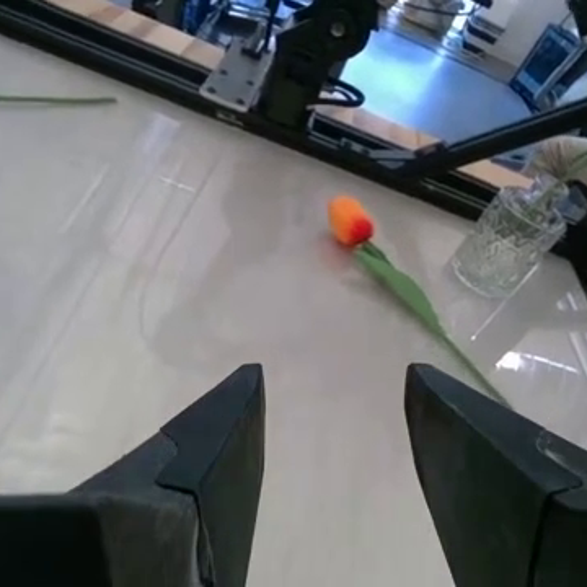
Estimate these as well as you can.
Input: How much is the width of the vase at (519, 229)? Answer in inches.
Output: 2.4
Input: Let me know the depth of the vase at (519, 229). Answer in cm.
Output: 44.0
